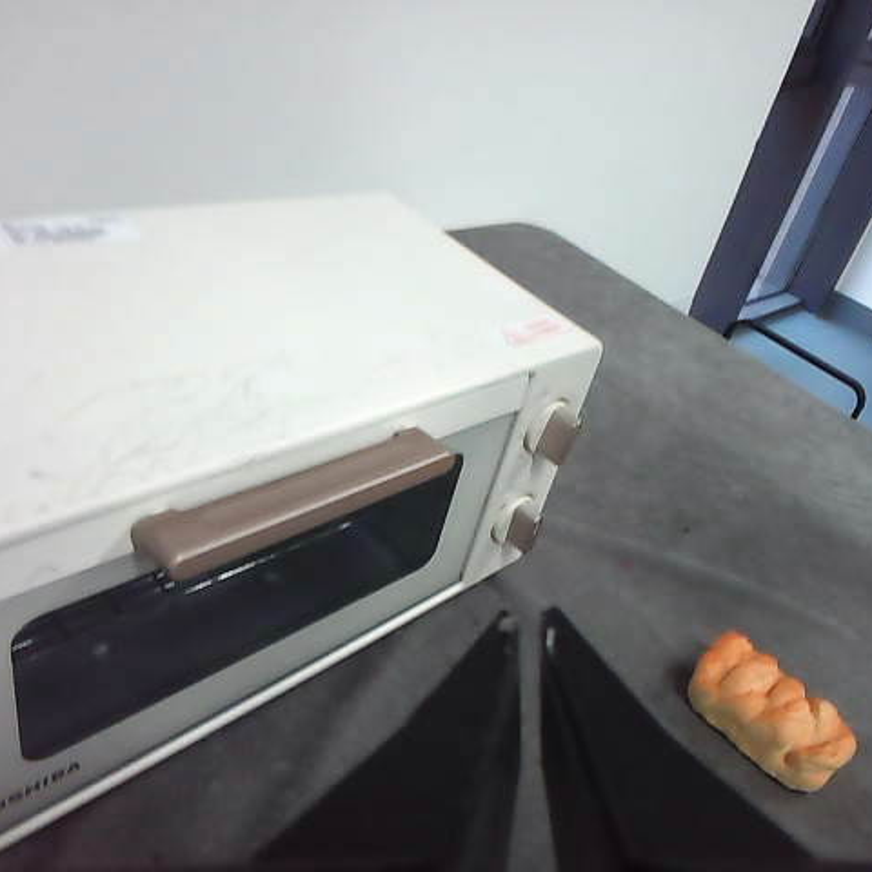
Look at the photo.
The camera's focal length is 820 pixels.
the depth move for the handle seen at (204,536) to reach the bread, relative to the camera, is farther
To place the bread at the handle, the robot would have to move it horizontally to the left in the image.
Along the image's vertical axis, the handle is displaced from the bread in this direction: up.
